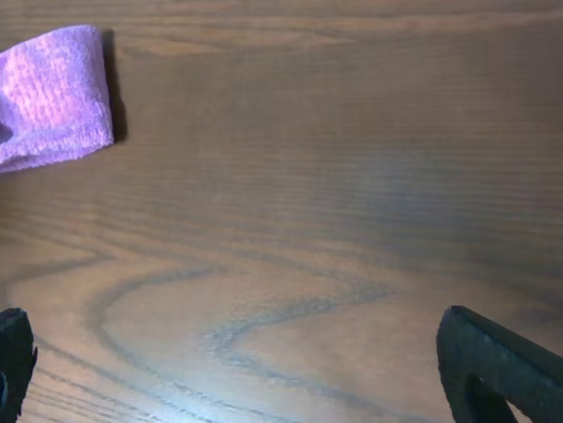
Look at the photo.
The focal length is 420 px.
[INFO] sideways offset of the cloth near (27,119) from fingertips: Left by 17.0 cm.
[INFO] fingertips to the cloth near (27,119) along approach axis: 26.9 cm.
